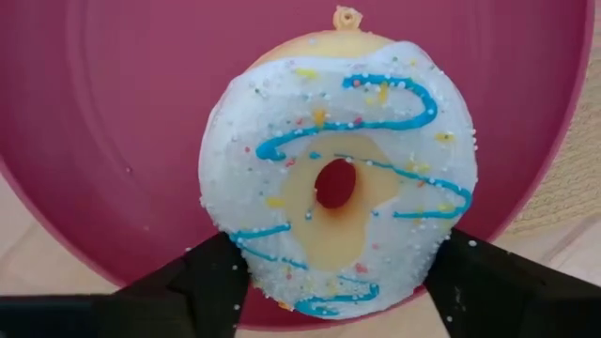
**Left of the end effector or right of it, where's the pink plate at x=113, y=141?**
Looks like left.

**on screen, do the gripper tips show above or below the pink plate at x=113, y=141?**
In the image, the gripper tips are below the pink plate at x=113, y=141.

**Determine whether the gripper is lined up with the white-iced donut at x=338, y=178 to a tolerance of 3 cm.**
Yep

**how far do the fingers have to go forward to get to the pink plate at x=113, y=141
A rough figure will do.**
2 cm ahead.

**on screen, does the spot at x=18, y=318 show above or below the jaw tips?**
In the photo, the spot at x=18, y=318 is below the jaw tips.

